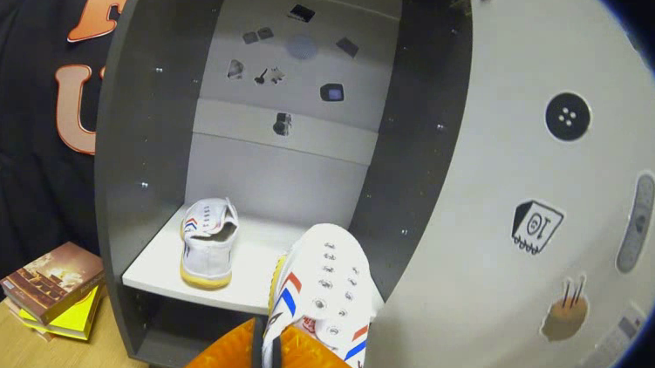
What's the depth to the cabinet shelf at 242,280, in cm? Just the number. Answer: 34.6
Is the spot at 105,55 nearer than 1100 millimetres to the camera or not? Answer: yes
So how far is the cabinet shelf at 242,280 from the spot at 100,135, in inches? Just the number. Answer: 10.6
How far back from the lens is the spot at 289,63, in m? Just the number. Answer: 0.498
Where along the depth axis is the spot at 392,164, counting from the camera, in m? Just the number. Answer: 0.462
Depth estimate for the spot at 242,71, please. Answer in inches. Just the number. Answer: 19.1
